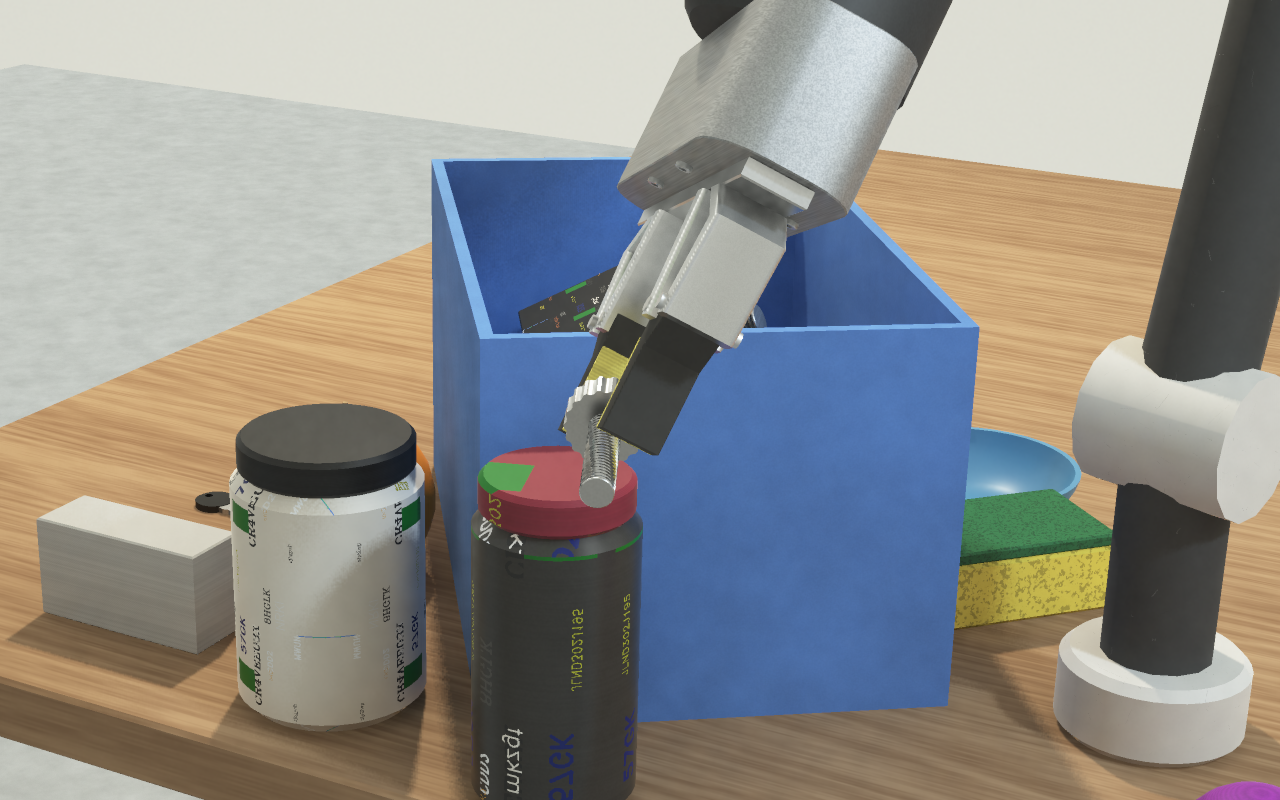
### Which is at less depth: the bolt near (595, 441) or the jar near (554, 631)?
The bolt is closest.

### Point (430, 548) or point (153, 126): which one is farther away from the camera?
Farther: point (153, 126)

### So which is further, the block near (137, 573) or point (178, 221)?
Farther: point (178, 221)

